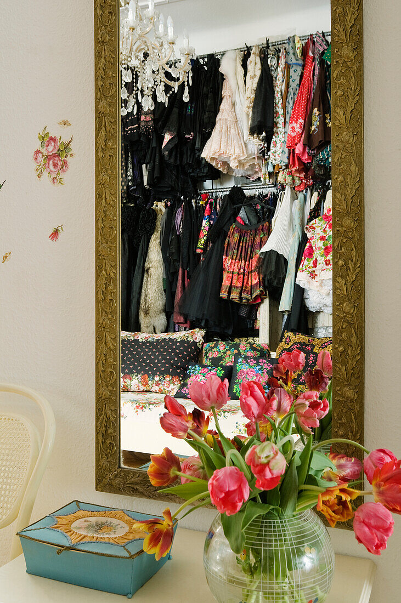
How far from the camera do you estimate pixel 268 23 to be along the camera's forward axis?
113cm

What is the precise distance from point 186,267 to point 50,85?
0.67 meters

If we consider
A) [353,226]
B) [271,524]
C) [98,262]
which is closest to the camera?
[271,524]

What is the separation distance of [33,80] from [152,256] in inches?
25.2

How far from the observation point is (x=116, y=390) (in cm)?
129

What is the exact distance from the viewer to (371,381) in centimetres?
109

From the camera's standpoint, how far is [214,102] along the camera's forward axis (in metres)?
1.18

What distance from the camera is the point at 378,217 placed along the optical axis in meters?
1.08

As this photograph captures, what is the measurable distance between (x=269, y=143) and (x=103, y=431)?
0.82 m

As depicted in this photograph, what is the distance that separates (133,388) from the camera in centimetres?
127

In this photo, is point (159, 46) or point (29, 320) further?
point (29, 320)

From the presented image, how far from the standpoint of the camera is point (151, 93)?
4.05ft

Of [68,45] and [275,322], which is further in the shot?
[68,45]

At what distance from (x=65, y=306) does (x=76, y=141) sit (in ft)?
1.48

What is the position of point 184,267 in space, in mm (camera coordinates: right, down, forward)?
(-38, -81, 1209)

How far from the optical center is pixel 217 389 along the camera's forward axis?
890 millimetres

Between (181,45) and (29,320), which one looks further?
(29,320)

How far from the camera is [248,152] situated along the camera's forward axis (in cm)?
116

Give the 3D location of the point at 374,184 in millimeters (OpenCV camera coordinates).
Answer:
(374, -251, 1077)

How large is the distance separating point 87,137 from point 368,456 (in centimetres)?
104

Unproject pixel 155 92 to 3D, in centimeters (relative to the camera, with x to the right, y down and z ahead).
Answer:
(-11, -51, 123)

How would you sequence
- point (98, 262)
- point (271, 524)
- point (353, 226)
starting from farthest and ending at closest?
point (98, 262) > point (353, 226) > point (271, 524)

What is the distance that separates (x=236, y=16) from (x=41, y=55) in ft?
1.91
